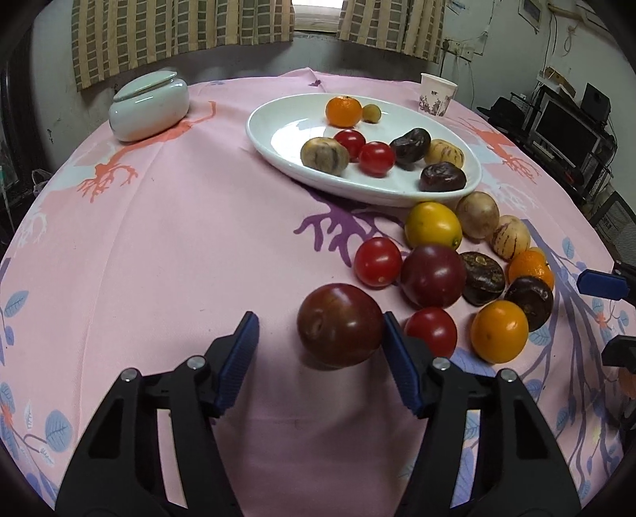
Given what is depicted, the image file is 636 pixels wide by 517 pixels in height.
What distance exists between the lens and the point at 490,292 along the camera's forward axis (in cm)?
12.7

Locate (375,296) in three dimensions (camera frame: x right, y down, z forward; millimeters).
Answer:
(34, 27, 142)

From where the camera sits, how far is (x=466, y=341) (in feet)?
0.41

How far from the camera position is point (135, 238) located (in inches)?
5.83

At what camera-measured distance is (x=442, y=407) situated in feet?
0.18

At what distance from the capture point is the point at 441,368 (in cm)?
7.1

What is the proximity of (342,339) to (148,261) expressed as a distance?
136mm

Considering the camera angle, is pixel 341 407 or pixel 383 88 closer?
pixel 341 407

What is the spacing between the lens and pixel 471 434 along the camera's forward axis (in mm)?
87

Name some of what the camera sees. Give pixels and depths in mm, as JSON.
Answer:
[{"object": "paper cup", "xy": [437, 93], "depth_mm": 333}, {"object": "pale lidded ceramic jar", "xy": [148, 105], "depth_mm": 229}, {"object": "white oval plate", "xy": [286, 127], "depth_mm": 258}, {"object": "dark red plum", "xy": [340, 324], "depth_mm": 95}]

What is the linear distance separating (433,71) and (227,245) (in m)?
1.28

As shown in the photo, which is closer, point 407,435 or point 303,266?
point 407,435

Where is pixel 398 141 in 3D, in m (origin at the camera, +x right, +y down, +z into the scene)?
(0.082, -0.112, 0.219)

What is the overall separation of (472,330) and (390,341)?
0.205 ft

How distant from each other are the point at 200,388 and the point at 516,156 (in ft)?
1.75

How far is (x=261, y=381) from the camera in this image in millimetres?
106

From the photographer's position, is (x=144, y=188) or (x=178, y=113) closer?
(x=144, y=188)

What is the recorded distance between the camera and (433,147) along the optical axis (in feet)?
0.69
